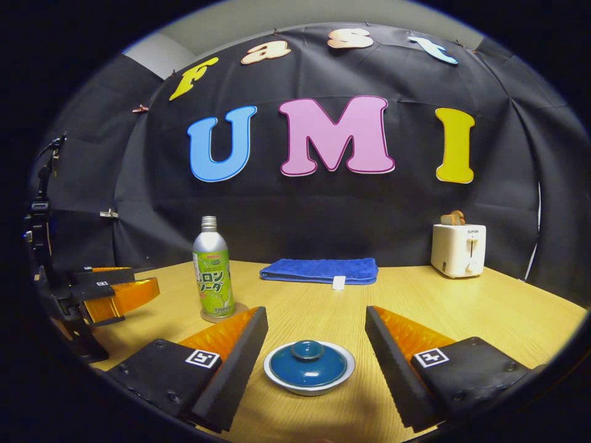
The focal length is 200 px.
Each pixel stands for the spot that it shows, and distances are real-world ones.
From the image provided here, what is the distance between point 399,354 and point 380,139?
0.68m

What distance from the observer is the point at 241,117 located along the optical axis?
65.4cm

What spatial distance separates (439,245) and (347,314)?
44.3cm

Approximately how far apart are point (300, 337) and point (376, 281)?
35.9 centimetres

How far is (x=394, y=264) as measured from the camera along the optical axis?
0.67 meters

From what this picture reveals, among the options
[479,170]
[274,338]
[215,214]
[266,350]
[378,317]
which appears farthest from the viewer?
[215,214]

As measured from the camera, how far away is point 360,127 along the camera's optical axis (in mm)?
575

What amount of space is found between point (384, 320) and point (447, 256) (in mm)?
526

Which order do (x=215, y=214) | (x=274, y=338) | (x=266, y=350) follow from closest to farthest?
(x=266, y=350) < (x=274, y=338) < (x=215, y=214)

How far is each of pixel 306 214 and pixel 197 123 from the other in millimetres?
649

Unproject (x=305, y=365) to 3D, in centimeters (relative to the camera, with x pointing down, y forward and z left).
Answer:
(13.2, 12.0, -0.4)

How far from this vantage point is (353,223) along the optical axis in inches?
26.74

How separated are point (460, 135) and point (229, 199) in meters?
0.92

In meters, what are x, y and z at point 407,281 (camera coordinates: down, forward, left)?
(0.200, 0.490, -0.325)

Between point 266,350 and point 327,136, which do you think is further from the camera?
point 327,136

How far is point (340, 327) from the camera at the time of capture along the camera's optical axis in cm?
28.6

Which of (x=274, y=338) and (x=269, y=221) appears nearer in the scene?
(x=274, y=338)

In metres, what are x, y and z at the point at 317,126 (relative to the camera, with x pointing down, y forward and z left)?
(-0.375, 0.613, -0.068)

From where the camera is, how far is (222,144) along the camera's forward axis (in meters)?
0.70

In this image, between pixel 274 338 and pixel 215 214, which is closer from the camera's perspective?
pixel 274 338

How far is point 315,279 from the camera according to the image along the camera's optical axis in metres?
0.57

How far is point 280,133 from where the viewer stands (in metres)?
0.65

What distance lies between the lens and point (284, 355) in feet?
0.45
